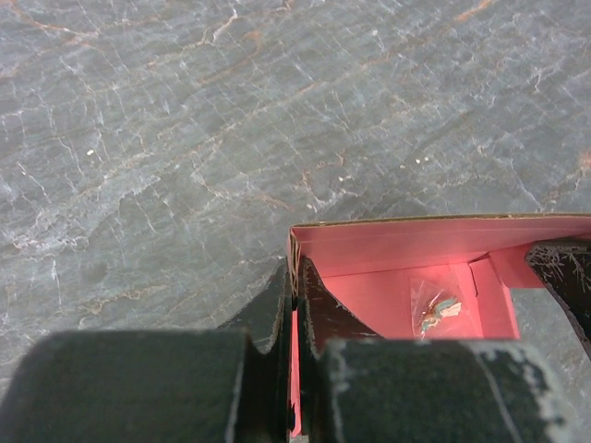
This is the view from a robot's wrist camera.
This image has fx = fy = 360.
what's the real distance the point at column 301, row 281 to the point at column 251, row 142 About 6.6 in.
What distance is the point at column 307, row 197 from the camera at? Estimated at 9.9 in.
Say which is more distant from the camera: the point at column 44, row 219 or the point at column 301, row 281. The point at column 44, row 219 is the more distant one.
